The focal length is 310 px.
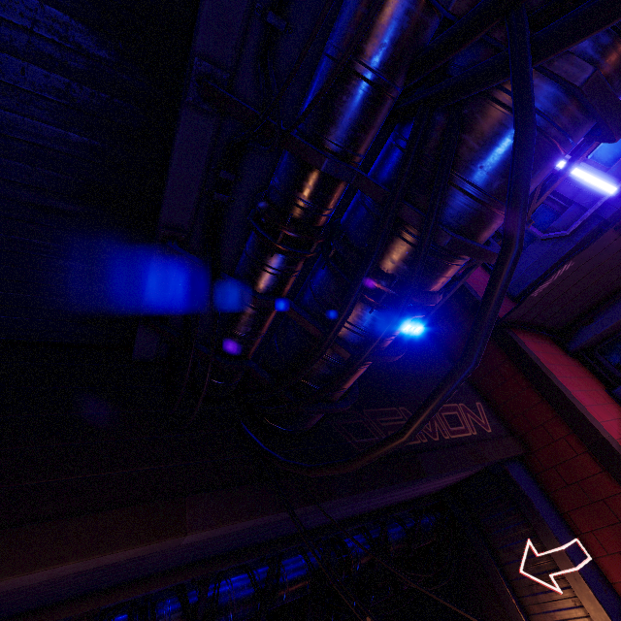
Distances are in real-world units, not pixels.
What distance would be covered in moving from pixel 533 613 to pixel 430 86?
40.4 feet

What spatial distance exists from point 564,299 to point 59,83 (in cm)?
1331

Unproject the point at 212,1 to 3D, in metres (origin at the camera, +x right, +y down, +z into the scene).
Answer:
(-0.88, -2.80, 2.81)

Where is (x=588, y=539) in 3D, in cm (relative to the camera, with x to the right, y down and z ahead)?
(714, 590, 798)

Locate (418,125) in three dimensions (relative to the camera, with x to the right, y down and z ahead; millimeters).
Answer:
(1059, -1809, 3039)

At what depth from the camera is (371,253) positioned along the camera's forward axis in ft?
11.2

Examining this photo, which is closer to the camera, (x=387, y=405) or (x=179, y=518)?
(x=179, y=518)

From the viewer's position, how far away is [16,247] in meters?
4.18

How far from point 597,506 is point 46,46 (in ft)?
43.8

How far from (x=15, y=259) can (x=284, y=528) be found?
665cm

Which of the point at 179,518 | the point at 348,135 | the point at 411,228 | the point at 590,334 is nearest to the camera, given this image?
the point at 348,135

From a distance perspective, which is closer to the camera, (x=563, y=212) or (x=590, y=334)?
(x=590, y=334)

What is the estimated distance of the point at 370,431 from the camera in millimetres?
7184

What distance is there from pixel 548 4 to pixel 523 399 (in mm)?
10071

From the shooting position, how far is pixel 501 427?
31.8 ft

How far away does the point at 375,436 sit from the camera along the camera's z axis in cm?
713

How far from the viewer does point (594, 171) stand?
452 inches

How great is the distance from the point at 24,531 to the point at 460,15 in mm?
6730

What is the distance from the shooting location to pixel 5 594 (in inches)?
150

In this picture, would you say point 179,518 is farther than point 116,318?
No

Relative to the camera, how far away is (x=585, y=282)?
32.6 feet

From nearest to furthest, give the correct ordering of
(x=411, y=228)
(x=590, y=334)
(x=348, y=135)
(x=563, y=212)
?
(x=348, y=135) → (x=411, y=228) → (x=590, y=334) → (x=563, y=212)

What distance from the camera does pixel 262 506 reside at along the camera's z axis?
4.88m
